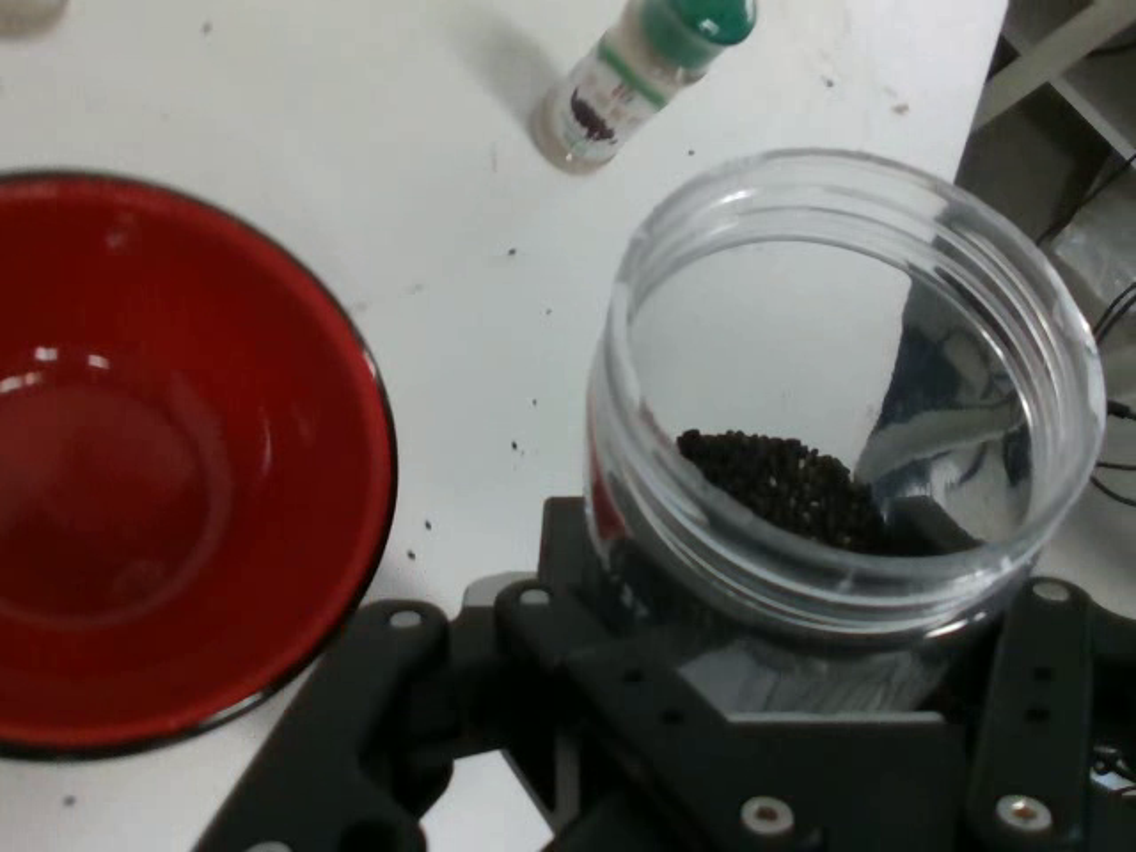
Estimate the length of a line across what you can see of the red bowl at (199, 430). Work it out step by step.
Real span: about 14.4 cm
Edge pixels: (197, 201), (197, 730)
Span in the image = 730 - 201 = 529 px
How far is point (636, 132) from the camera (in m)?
0.429
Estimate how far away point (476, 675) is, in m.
0.138
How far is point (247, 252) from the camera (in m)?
0.310
